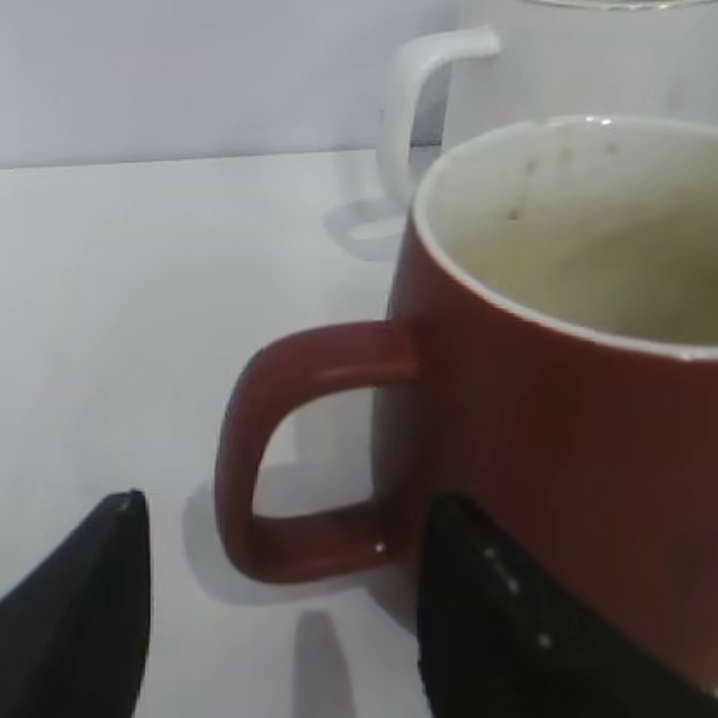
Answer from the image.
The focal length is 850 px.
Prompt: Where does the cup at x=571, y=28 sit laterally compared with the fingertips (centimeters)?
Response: right: 7.7

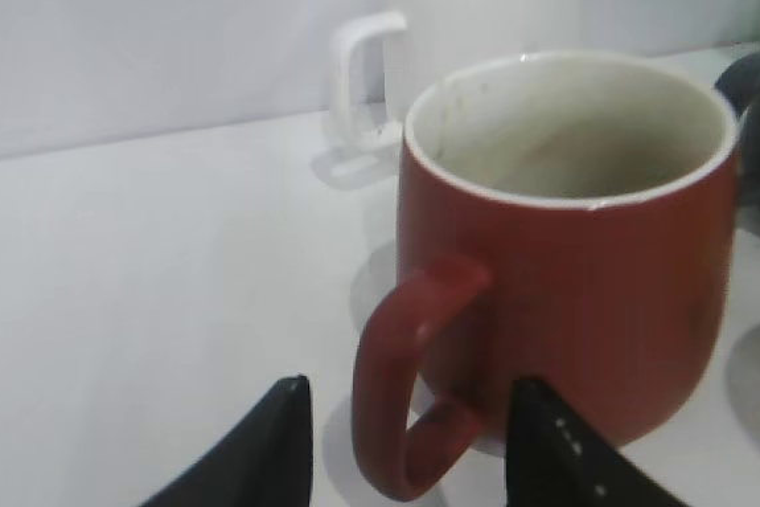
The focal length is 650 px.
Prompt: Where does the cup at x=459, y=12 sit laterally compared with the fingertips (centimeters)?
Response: right: 2.0

